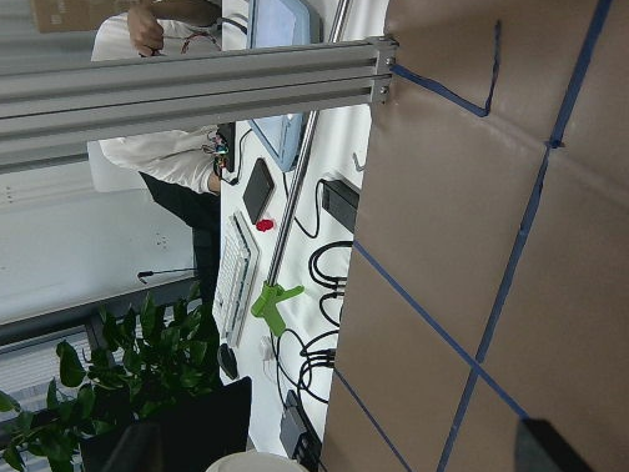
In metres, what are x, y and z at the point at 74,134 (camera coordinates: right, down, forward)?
(-0.202, -0.086, 0.480)

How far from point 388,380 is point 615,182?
432 mm

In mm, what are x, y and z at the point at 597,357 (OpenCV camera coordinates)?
(225, 97, 472)

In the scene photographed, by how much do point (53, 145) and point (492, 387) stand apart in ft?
1.550

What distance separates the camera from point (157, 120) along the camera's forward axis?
51.1cm

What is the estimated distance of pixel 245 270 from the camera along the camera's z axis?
52.48 inches

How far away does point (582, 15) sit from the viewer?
0.418 meters

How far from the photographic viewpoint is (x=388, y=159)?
25.95 inches

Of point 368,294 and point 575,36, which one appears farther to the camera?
point 368,294

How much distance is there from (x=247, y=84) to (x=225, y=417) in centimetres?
75.4

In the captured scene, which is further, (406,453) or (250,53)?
(406,453)

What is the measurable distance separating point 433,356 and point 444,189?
20.0 centimetres

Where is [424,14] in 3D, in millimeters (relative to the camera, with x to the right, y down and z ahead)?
(106, -212, 557)

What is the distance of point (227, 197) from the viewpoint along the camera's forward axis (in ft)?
4.563

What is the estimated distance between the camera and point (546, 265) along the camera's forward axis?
0.497 metres

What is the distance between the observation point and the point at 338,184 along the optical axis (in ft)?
2.951

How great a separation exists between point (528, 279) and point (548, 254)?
0.111ft

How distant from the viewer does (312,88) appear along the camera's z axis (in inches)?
22.53

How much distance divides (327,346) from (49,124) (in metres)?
0.697

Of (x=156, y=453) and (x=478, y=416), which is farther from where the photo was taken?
(x=478, y=416)

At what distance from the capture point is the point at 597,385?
47.8 centimetres

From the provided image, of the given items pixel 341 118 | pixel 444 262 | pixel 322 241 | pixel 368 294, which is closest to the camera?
pixel 444 262

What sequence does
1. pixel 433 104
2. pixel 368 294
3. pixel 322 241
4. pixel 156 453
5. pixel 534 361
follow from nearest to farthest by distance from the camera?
pixel 156 453 < pixel 534 361 < pixel 433 104 < pixel 368 294 < pixel 322 241
